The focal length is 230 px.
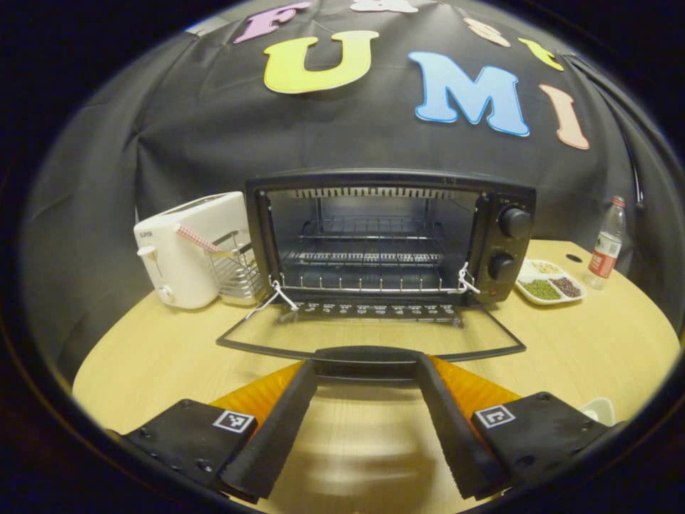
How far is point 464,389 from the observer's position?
3.39 inches

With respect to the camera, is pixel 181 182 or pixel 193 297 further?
pixel 181 182

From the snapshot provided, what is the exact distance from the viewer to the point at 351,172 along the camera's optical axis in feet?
0.71

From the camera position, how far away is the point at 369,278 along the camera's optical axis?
0.33 m

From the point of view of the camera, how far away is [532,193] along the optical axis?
0.19m

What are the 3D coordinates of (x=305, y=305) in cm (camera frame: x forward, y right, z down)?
(33.8, -5.7, 8.3)

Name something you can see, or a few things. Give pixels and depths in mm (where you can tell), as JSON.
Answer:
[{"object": "wire rack", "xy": [369, 268]}, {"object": "water bottle", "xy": [606, 243]}, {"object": "wooden table", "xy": [152, 357]}, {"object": "electric oven", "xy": [387, 236], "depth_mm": 436}, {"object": "door handle", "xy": [364, 354]}, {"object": "white toaster", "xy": [187, 245], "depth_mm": 282}]

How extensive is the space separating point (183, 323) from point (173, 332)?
0.093ft

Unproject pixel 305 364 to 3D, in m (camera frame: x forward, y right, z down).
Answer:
(0.134, -0.025, 0.080)

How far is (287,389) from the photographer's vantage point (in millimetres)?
101

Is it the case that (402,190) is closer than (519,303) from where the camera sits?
Yes

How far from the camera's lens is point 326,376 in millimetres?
139

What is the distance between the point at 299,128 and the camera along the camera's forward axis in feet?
1.60

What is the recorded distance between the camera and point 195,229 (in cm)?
29.5

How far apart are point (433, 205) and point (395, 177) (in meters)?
0.23

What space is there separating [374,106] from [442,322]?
1.850 ft

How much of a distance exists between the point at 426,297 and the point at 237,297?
28.8 cm

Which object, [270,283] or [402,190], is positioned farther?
[270,283]
